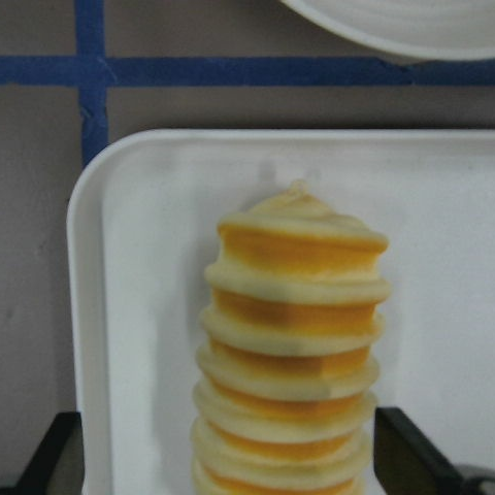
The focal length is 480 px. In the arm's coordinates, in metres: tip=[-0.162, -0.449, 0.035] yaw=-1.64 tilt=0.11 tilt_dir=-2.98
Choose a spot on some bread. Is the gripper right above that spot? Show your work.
Bread: at (292, 350)
Going straight down, the gripper lands at: (224, 415)
Error right in the picture ≈ 0.021 m
Error up in the picture ≈ 0.027 m
Picture right, in the arm's axes = (cos(yaw), sin(yaw)) = (cos(-1.64), sin(-1.64)) = (-0.069, -0.998)
Picture up, in the arm's axes = (-sin(yaw), cos(yaw)) = (0.998, -0.069)
Move = error right × picture right + error up × picture up = 0.021 × (-0.069, -0.998) + 0.027 × (0.998, -0.069) = (0.025, -0.023) m
New position = tip + move = (-0.162, -0.449) + (0.025, -0.023) = (-0.137, -0.472) m
Distance to move = √(0.025² + (-0.023)²) = 0.034 m
Lined up (within 0.02 m)? 0.034 ≥ 0.02, so no
